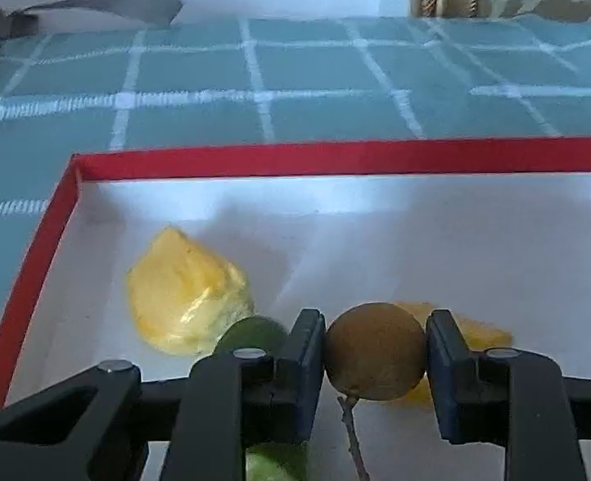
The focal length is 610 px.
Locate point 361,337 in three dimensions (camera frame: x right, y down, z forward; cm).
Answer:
(1.4, 2.1, 13.0)

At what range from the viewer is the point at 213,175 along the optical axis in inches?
10.73

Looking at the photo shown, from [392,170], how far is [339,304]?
0.076m

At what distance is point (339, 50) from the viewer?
468 mm

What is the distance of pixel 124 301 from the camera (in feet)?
0.770

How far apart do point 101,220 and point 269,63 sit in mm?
219

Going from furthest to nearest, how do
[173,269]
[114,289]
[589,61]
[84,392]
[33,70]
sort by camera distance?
[589,61]
[33,70]
[114,289]
[173,269]
[84,392]

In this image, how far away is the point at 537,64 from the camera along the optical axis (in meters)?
0.471

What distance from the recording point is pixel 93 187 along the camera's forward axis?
0.266 meters

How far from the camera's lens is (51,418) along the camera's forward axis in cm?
8.9

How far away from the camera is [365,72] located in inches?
17.00

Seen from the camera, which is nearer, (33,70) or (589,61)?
(33,70)

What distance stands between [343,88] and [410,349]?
1.000ft

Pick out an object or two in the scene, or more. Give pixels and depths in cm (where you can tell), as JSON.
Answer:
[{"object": "stem", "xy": [354, 449]}, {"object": "red tray", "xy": [381, 157], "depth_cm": 27.6}]

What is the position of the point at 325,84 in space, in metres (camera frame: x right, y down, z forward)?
(0.019, -0.105, 0.408)

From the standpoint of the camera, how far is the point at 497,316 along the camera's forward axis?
0.753 feet

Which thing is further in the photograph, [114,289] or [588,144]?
[588,144]

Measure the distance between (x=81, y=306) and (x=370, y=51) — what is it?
0.332 m
